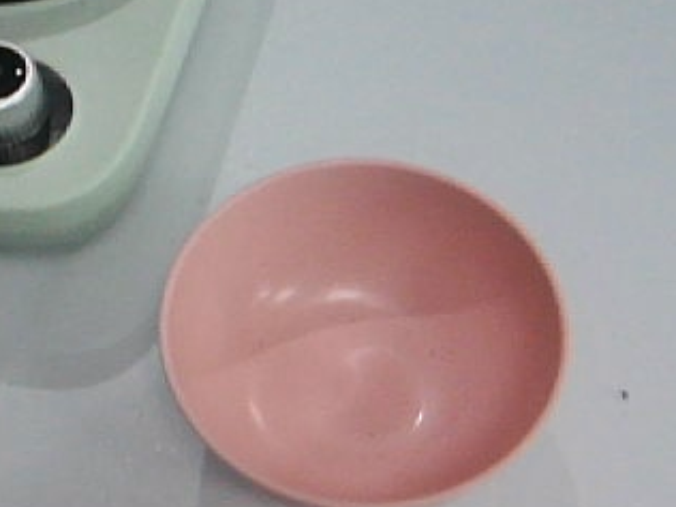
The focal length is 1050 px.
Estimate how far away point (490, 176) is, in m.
0.45
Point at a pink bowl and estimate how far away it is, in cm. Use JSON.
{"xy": [364, 330], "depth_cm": 40.0}
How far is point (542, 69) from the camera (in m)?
0.47
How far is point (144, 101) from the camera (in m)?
0.39
